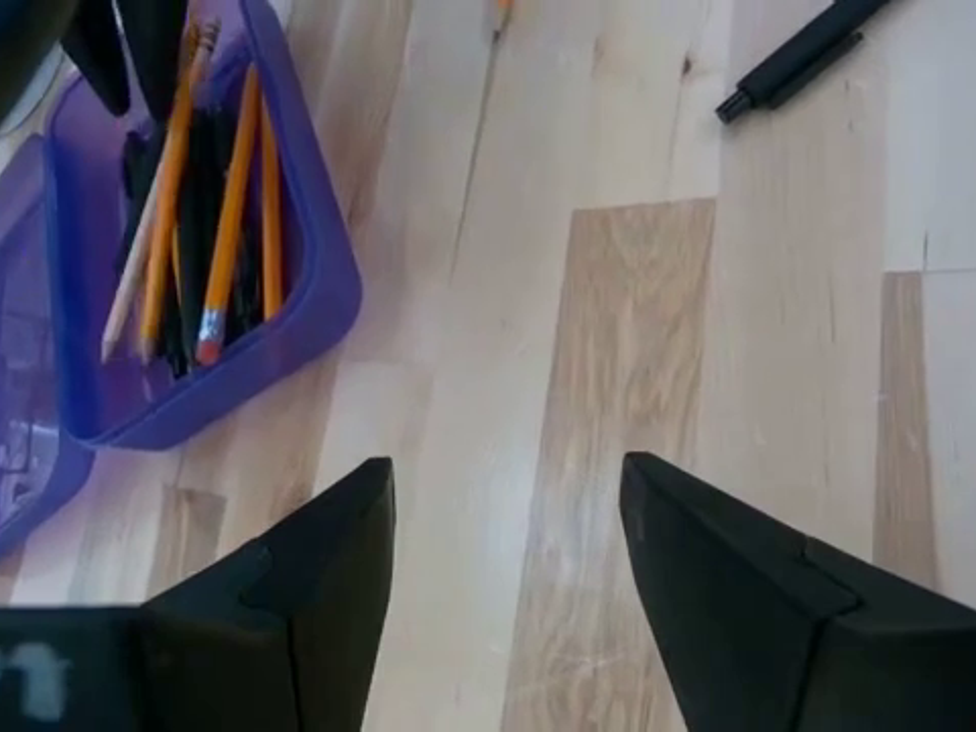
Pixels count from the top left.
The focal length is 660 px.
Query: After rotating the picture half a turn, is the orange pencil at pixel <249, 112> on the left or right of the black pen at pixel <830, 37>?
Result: Right
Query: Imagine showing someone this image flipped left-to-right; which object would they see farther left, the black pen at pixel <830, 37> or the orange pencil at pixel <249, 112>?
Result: The black pen
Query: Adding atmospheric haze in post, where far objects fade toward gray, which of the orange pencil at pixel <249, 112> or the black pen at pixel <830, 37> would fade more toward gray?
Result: The orange pencil
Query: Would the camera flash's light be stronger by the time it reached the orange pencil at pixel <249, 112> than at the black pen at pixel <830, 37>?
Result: No
